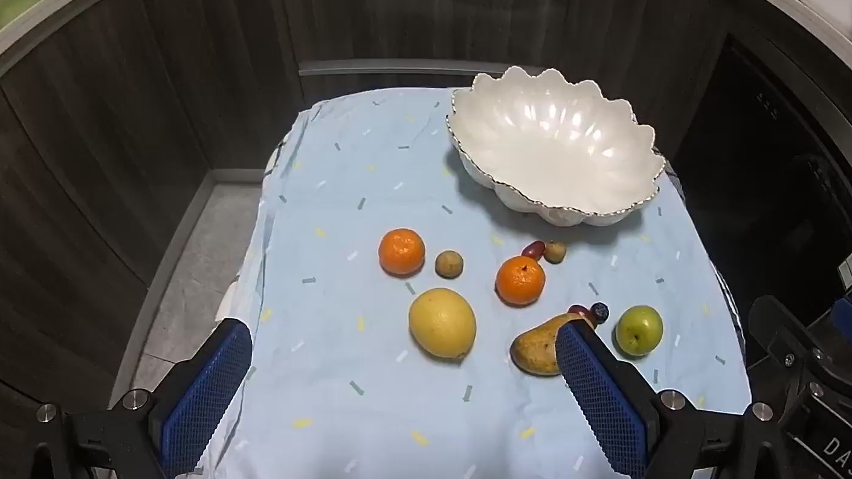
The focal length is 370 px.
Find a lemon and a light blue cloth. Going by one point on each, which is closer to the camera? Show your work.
Lemon: pixel (439, 316), depth ≈ 28.6 cm
Light blue cloth: pixel (352, 447), depth ≈ 25.8 cm
Depths: 25.8 < 28.6
Closer: light blue cloth
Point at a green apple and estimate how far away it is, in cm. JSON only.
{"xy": [637, 333], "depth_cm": 27.5}
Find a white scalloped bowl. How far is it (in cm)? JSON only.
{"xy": [564, 153], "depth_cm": 47.8}
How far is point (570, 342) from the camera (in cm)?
9.7
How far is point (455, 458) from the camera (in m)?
0.250
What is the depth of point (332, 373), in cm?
30.0
